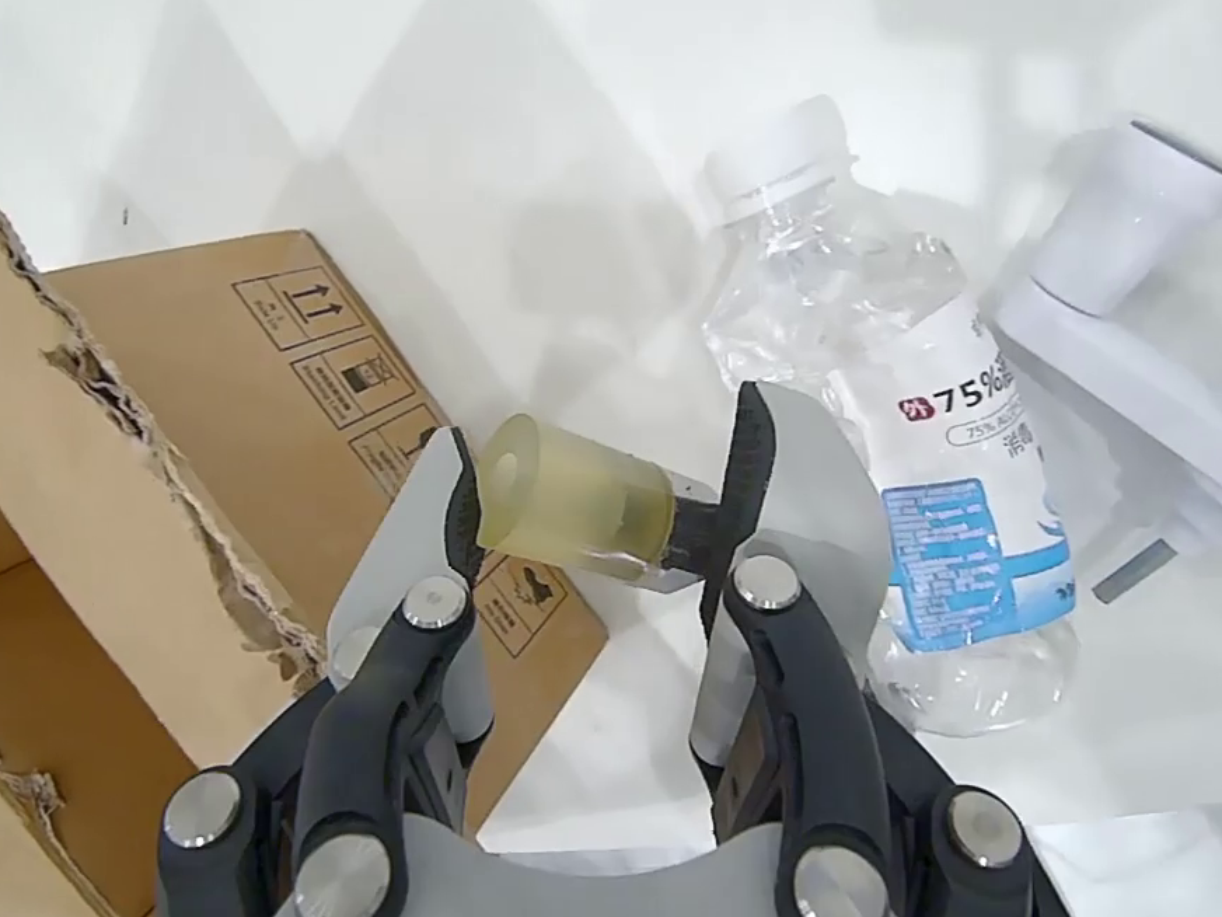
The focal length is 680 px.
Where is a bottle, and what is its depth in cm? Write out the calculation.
Location: (842, 307)
Edges: (753, 134), (1032, 718)
Size in the image = sqrt((1032 - 753)**2 + (718 - 134)**2) = 647 px
Actual size ~ 17.2 cm
Distance = focal length * actual size / size in the image = 680 * 17.2 / 647 = 18.1 cm
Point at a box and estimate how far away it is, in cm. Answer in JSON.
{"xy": [95, 502], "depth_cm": 14.9}
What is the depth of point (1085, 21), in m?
0.154
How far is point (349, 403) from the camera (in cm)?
26.2
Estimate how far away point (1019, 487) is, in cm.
16.2
